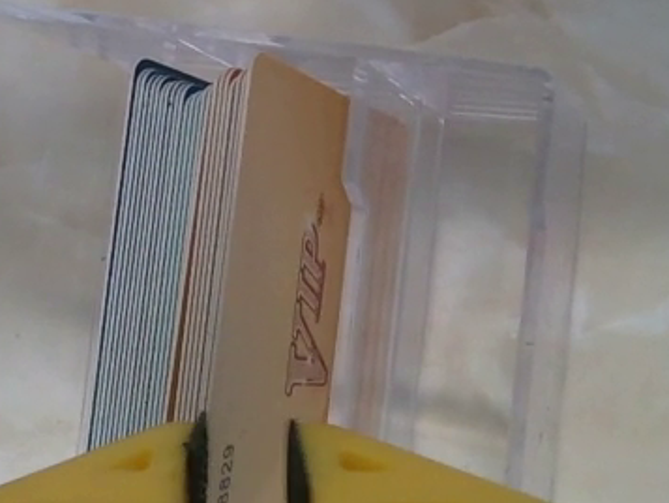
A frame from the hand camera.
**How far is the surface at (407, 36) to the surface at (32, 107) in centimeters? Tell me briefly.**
Just about 9.7 centimeters.

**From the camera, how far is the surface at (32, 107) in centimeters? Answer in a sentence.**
I'd say 18.1 centimeters.

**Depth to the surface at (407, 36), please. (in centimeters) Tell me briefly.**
17.7 centimeters.

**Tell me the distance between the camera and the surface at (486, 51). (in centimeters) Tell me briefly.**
Roughly 17.6 centimeters from the viewpoint.

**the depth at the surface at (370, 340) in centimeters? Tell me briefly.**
17.9 centimeters.

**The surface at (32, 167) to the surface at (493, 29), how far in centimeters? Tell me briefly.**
Just about 12.0 centimeters.

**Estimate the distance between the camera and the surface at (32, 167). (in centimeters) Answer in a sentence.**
The camera is 18.1 centimeters from the surface at (32, 167).

